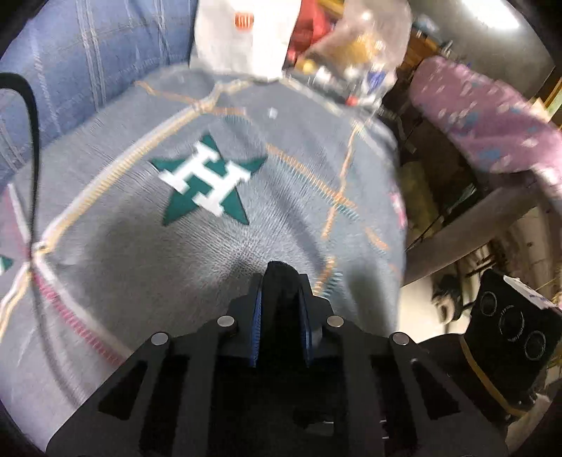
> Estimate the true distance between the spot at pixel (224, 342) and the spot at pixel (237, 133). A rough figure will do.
225 mm
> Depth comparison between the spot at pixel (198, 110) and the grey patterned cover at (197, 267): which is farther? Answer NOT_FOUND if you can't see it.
the spot at pixel (198, 110)
